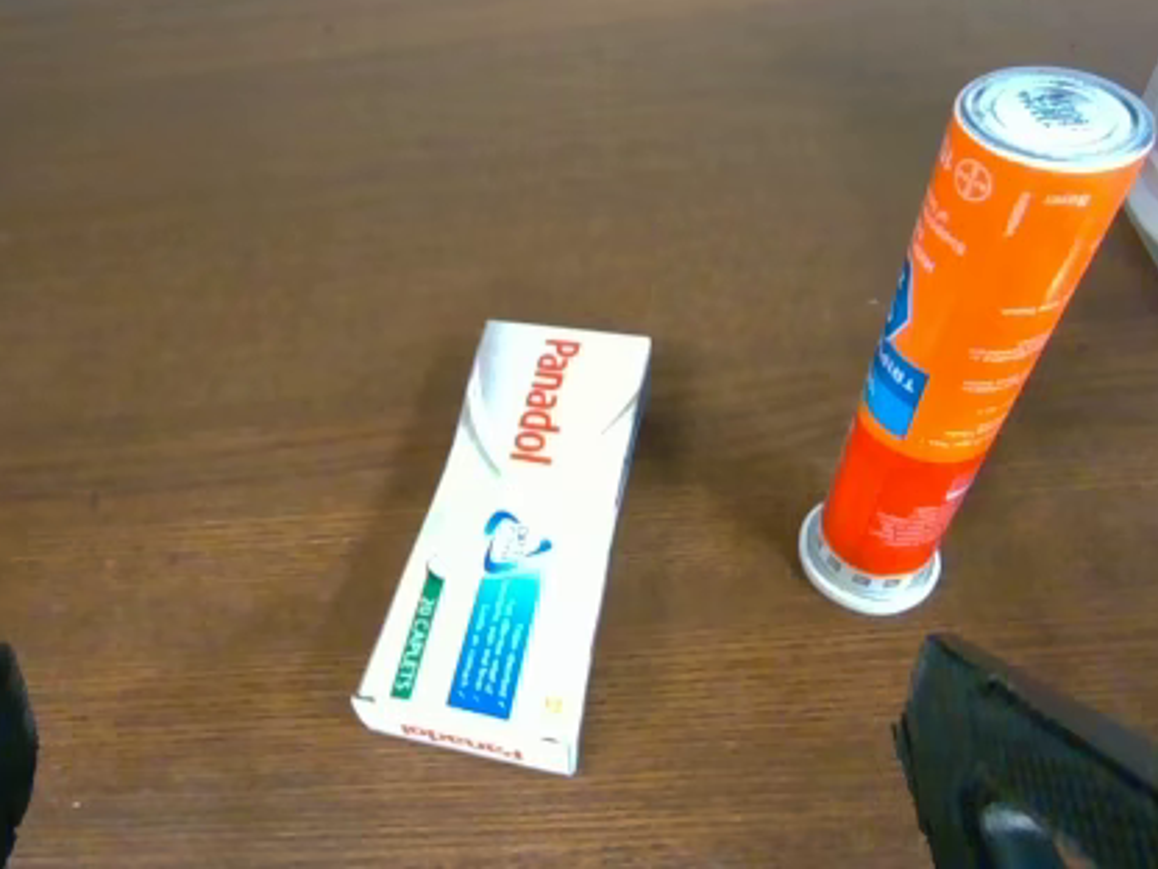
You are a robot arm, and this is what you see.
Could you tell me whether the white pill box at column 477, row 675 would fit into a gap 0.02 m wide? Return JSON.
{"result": false}

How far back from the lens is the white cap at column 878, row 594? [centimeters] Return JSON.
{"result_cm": 22.7}

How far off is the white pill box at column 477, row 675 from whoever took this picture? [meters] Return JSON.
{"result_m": 0.203}

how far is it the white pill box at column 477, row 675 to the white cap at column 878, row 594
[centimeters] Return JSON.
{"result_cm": 10.5}

